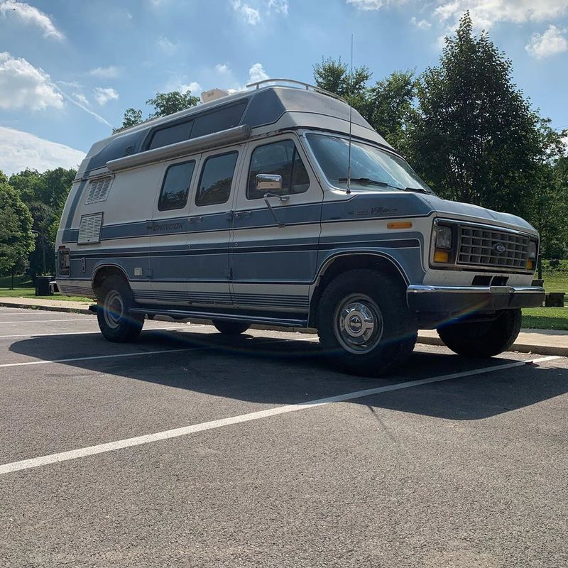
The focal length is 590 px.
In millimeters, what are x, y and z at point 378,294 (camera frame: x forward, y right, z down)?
(5621, 891, 98)

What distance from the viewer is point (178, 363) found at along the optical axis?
695 cm

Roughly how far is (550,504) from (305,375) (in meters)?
3.51

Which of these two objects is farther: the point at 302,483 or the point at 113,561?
the point at 302,483

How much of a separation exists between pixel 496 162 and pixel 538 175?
195 centimetres

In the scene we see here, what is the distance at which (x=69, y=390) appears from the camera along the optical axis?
5352mm

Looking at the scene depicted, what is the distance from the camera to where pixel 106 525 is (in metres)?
2.56

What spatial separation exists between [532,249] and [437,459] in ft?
13.6

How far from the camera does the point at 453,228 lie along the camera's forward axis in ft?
18.0

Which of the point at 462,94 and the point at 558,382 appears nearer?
the point at 558,382

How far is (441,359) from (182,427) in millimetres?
4247

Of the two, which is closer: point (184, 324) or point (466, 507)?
point (466, 507)

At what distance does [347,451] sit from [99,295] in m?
6.53

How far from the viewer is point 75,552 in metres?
2.34

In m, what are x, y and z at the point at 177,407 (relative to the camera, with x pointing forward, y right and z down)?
(4.70, -0.84, 0.98)

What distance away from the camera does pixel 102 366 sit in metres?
6.67

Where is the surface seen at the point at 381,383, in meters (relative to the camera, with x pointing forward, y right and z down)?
(5.61, 0.92, 0.94)

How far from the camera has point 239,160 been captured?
7074mm

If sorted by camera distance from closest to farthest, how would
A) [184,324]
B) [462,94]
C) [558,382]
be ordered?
[558,382] → [184,324] → [462,94]

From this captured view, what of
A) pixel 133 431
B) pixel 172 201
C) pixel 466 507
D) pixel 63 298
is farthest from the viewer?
pixel 63 298

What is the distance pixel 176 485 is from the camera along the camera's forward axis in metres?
3.02

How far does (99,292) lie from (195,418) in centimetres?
540

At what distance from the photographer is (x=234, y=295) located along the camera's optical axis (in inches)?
276
